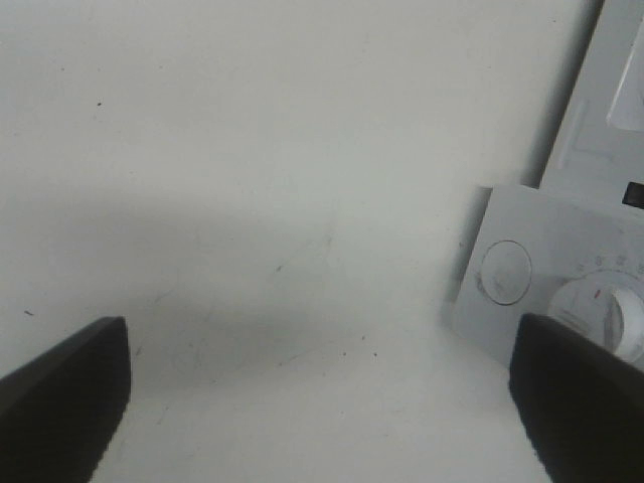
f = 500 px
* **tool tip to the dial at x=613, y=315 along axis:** 7.7 centimeters
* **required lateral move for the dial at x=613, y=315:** Right
